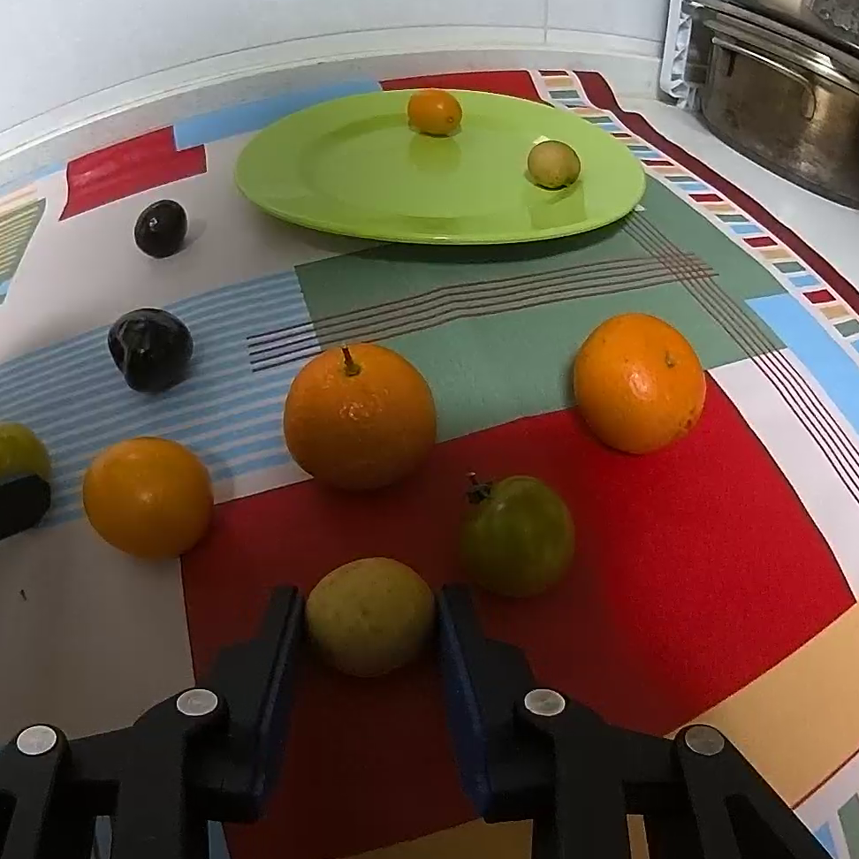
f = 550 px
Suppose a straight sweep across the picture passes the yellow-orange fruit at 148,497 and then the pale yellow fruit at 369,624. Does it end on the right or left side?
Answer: right
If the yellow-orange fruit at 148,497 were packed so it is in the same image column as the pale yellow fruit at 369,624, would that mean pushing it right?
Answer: yes
